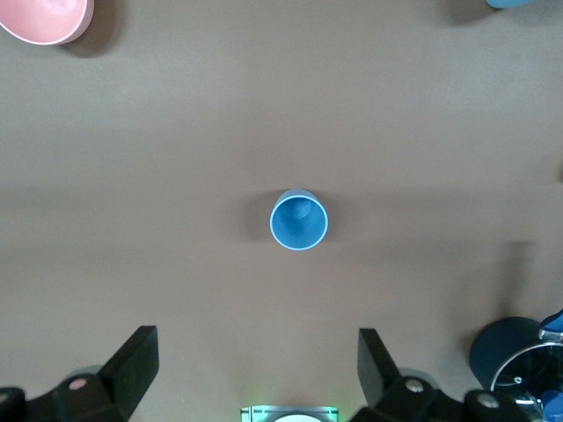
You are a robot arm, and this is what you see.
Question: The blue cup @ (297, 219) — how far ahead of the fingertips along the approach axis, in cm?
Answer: Roughly 40.3 centimeters ahead of the tips.

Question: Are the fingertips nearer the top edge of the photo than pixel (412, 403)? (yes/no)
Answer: Yes.

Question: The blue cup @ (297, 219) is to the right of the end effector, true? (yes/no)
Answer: Yes

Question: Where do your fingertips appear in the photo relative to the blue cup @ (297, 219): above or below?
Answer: In the photo, the fingertips are below the blue cup @ (297, 219).

